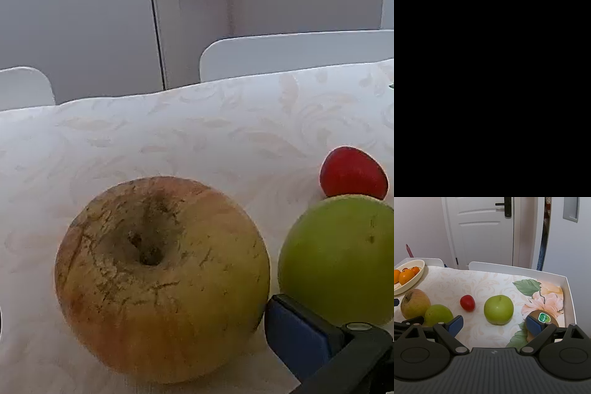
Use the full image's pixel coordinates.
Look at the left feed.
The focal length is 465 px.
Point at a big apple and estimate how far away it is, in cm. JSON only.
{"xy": [161, 277], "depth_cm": 13.2}
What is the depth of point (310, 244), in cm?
14.9
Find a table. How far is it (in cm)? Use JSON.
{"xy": [200, 114], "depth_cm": 29.3}
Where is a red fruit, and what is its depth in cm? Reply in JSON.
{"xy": [354, 174], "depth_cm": 20.3}
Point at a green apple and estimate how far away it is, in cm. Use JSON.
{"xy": [346, 260], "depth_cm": 13.9}
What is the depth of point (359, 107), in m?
0.28
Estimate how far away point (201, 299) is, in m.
0.13
